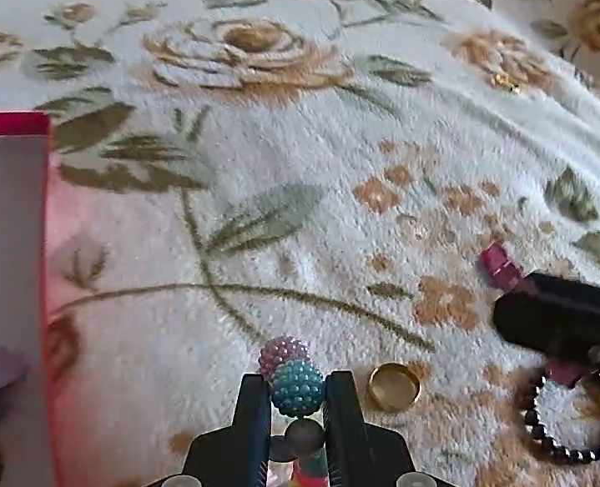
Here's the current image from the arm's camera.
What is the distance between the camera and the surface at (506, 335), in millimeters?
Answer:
159 mm
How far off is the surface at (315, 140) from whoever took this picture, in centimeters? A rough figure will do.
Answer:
31 cm
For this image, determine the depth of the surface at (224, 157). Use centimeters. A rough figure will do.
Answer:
29 cm
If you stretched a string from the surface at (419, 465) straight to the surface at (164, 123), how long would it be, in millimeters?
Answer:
232 mm
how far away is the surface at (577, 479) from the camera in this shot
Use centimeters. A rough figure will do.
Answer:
19 cm
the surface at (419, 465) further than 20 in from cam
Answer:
No
